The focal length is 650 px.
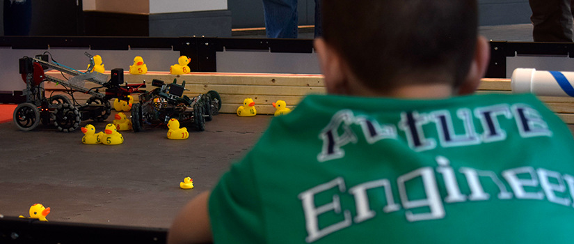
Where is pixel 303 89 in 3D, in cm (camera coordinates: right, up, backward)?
(11, 22, -452)

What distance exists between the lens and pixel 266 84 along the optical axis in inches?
180

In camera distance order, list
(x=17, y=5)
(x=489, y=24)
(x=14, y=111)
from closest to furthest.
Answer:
(x=14, y=111)
(x=17, y=5)
(x=489, y=24)

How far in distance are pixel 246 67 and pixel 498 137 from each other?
4.21m

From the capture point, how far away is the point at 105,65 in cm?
488

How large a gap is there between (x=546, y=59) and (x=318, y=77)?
1.48 m

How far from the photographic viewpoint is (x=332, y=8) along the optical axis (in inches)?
23.3

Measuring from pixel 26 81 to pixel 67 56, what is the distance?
0.74 m

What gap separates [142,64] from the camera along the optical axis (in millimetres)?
4707

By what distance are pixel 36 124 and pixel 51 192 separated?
1.60 metres

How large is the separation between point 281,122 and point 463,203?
18 cm

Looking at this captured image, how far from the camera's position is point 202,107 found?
406 centimetres

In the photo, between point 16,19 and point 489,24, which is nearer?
point 16,19

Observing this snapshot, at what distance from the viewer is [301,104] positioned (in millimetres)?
604

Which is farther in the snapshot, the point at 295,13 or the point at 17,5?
the point at 17,5

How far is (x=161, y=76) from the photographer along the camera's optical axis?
468 cm

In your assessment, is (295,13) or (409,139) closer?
(409,139)

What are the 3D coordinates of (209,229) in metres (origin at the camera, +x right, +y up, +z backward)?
(-0.08, -0.11, -0.65)

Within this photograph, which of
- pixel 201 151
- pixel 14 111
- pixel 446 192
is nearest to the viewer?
pixel 446 192

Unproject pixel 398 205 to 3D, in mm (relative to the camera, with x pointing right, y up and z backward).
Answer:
(88, -66, -515)

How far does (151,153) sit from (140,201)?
3.06 ft

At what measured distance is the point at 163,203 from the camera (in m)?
2.51

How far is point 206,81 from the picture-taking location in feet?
15.3
